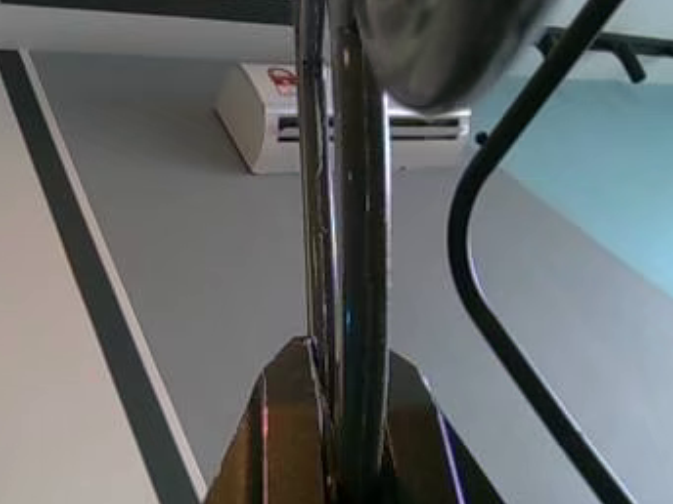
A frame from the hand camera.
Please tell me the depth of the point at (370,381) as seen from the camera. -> That's 7.2 cm.
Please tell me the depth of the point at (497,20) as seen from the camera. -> That's 5.7 cm.
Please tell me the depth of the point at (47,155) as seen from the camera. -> That's 98.9 cm.
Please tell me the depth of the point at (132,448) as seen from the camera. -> That's 80.7 cm.
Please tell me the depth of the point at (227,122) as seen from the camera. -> That's 117.6 cm.
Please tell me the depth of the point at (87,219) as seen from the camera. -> That's 93.6 cm.
